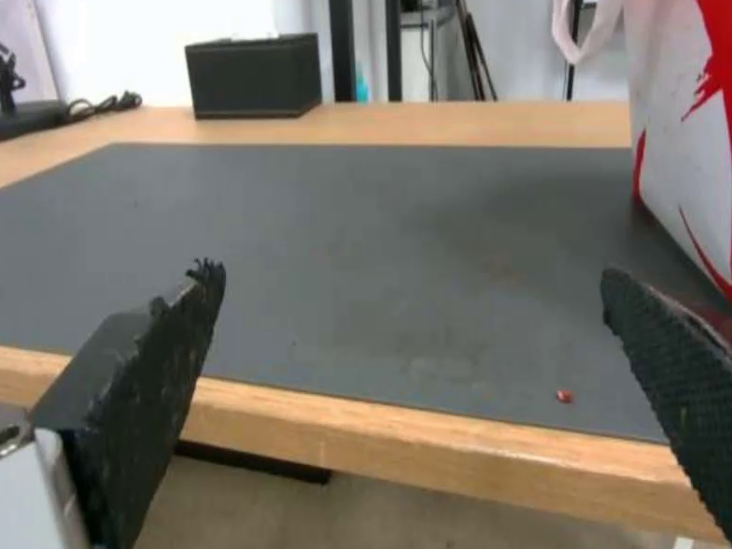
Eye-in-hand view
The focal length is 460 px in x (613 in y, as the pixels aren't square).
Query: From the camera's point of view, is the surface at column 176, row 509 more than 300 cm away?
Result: No
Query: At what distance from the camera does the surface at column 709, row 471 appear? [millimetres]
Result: Approx. 87 mm
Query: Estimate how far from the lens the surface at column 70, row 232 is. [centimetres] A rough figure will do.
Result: Approx. 46 cm
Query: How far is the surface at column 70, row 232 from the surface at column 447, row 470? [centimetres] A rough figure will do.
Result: Approx. 43 cm
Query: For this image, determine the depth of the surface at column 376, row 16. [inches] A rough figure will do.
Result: Approx. 54 in
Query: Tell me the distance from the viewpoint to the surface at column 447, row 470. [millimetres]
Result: Approx. 226 mm
